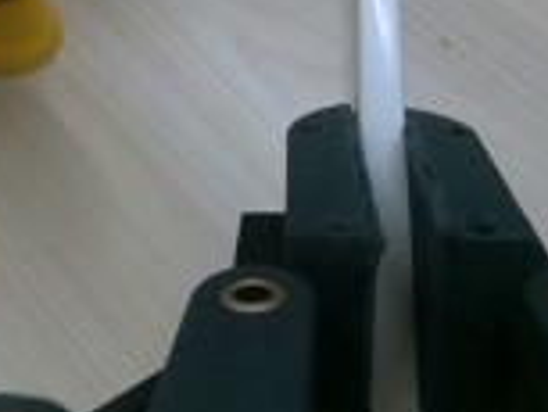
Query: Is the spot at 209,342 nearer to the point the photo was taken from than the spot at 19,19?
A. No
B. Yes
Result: B. Yes
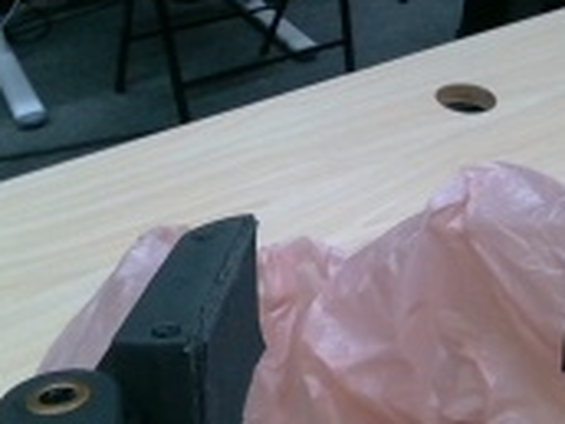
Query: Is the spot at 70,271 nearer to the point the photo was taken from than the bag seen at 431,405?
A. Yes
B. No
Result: B. No
